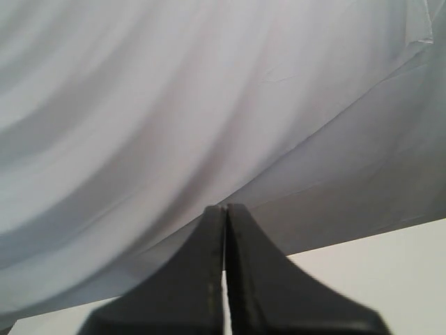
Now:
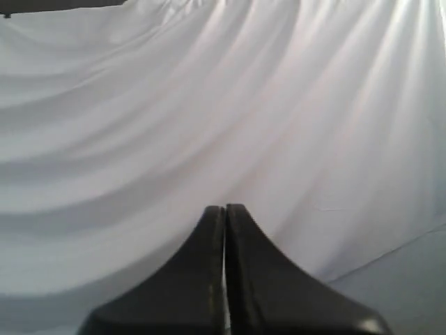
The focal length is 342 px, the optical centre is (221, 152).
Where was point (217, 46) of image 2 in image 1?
out of view
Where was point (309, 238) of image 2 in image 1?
[263, 113]
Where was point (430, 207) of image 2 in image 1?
[383, 54]
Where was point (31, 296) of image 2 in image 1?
out of view
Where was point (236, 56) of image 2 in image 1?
out of view
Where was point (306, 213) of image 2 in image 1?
[258, 89]
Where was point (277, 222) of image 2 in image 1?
[228, 105]
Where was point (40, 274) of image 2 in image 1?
out of view
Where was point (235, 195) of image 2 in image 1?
[176, 85]
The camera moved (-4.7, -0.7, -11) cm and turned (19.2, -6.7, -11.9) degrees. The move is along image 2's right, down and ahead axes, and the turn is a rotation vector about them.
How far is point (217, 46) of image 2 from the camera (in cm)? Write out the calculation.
In image 1: out of view, so can't triangulate
Depth ≈ 106.5 cm
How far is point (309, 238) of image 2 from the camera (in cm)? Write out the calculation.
In image 1: (263, 113)
Lens distortion: small
Corrected for the turn = (263, 113) rotated by (-19.2, 6.7, 11.9) degrees = (301, 243)
Disparity in x = 301 − 309 = -8 px, too small to triangulate
Depth ≈ 110.7 cm
